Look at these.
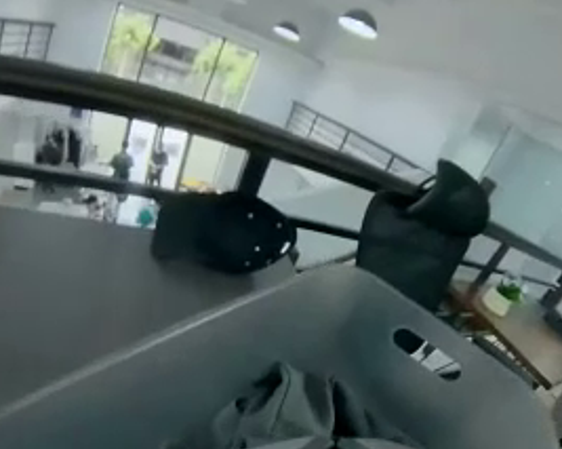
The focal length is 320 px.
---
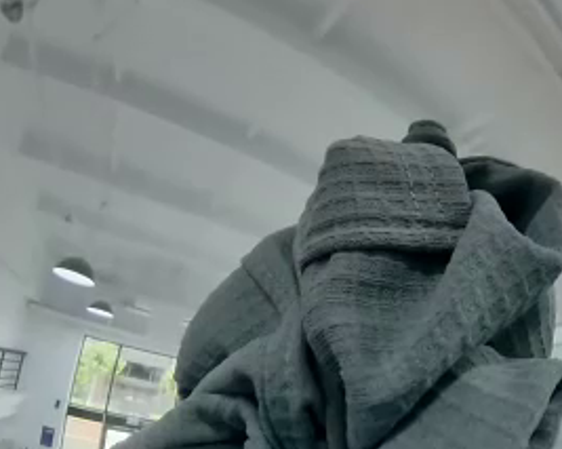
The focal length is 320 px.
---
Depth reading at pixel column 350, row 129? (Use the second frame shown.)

3.0 m.

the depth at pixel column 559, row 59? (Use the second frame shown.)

1.6 m.

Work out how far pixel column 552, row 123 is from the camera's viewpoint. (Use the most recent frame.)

2.1 m.

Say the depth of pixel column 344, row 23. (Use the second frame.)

2.1 m.

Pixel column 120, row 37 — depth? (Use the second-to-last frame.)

5.7 m.

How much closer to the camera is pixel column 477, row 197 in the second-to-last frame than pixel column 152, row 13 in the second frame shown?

1.5 m.

